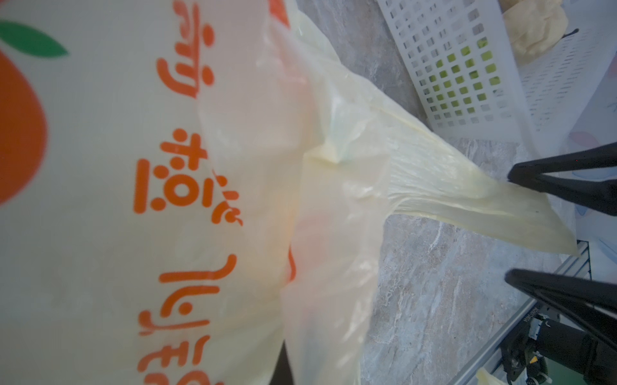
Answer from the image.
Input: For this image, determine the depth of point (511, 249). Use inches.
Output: Roughly 14.8 in from the viewpoint.
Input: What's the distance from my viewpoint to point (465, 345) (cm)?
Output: The depth is 32.9 cm.
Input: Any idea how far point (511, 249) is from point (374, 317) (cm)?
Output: Straight line: 30.7 cm.
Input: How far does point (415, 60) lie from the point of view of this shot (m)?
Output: Roughly 0.234 m from the viewpoint.
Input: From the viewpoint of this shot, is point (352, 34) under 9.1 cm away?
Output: No.
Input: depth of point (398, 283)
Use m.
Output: Depth: 0.268 m.
